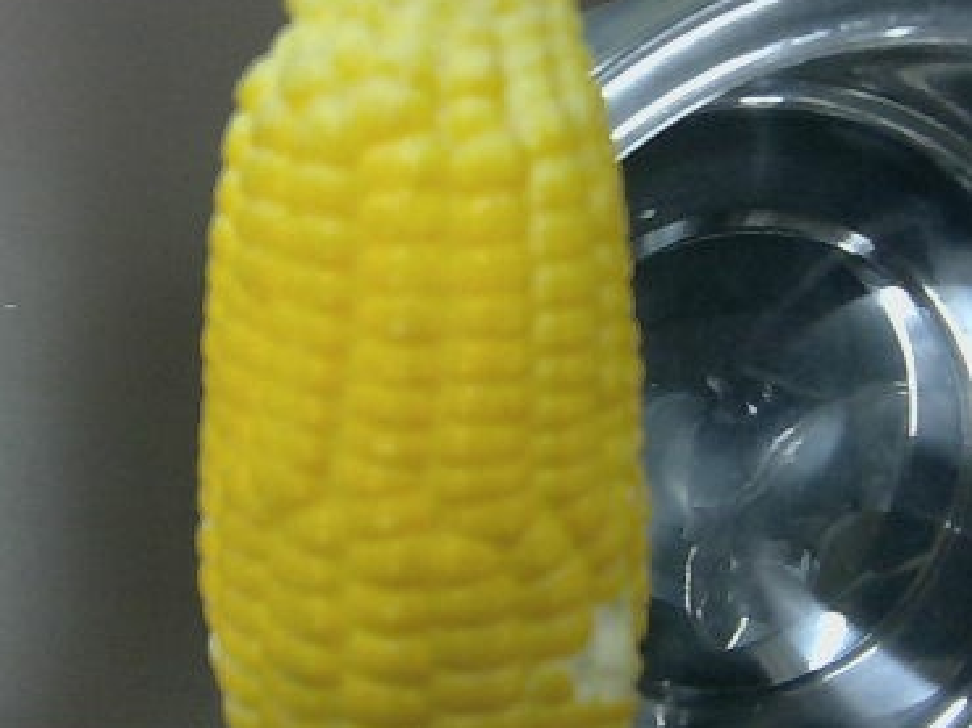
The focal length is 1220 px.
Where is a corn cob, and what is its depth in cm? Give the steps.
Pixel: (424, 503)
Opposite edges: (206, 318), (631, 318)
Size in the image = 631 − 206 = 425 px
Real size ≈ 3.9 cm
Distance from the camera = focal length × real size / size in the image = 1220 × 3.9 / 425 = 11.2 cm
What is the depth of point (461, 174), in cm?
10.0
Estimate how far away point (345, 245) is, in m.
0.101
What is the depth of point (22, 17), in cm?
32.9
